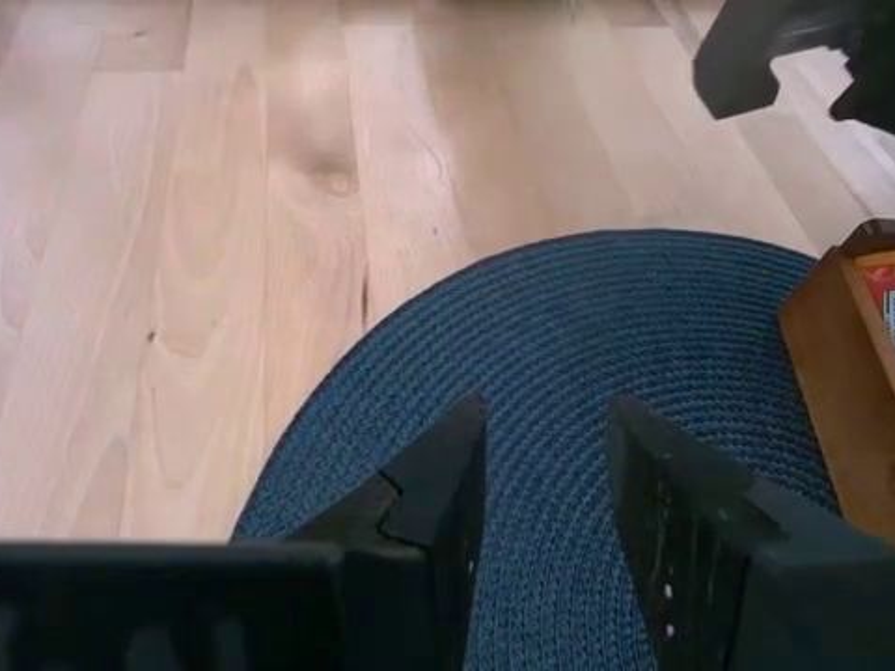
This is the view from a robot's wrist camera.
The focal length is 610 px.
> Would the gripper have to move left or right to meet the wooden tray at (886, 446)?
right
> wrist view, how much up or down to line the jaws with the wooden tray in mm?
down 56
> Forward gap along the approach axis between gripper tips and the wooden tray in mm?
89
